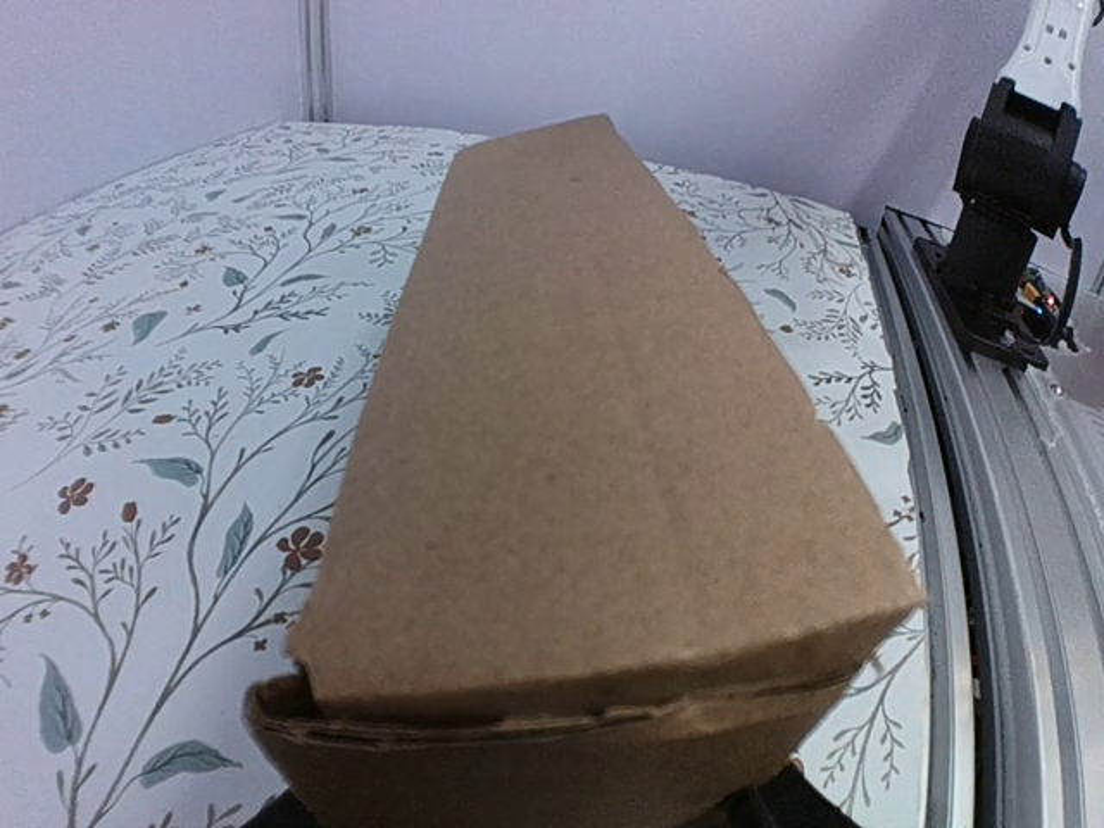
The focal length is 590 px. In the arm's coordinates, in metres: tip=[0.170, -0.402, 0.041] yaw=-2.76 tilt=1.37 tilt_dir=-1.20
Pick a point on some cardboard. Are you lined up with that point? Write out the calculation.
Cardboard: pixel (611, 570)
Going straight down, the gripper lands at: (549, 709)
Gap right in the picture ~ 0.003 m
Gap up in the picture ~ -0.006 m (as if seen from straight overhead; perspective puts the point's pixel above the landing spot)
Picture right, in the arm's axes = (cos(yaw), sin(yaw)) = (cos(-2.76), sin(-2.76)) = (-0.928, -0.372)
Picture up, in the arm's axes = (-sin(yaw), cos(yaw)) = (0.372, -0.928)
Move = gap right * picture right + gap up * picture up = 0.003 * (-0.928, -0.372) + (-0.006) * (0.372, -0.928) = (-0.005, 0.004) m
New position = tip + move = (0.170, -0.402) + (-0.005, 0.004) = (0.165, -0.398) m
Length of the move = sqrt((-0.005)**2 + 0.004**2) = 0.006 m
Lined up (within 0.02 m)? 0.006 < 0.02, so yes
